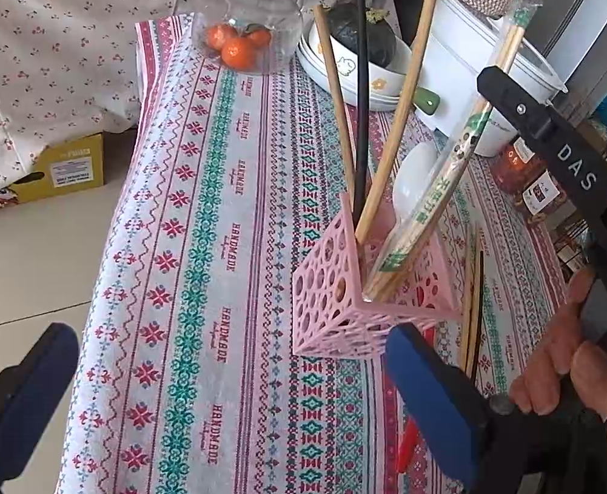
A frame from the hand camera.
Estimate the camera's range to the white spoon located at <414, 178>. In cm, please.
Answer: about 22.1 cm
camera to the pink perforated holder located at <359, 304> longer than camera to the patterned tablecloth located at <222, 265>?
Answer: no
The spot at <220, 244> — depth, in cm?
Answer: about 28.0 cm
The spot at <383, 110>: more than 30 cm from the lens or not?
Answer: yes
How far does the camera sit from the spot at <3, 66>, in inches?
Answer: about 13.6 in
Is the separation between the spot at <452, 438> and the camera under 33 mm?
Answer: no
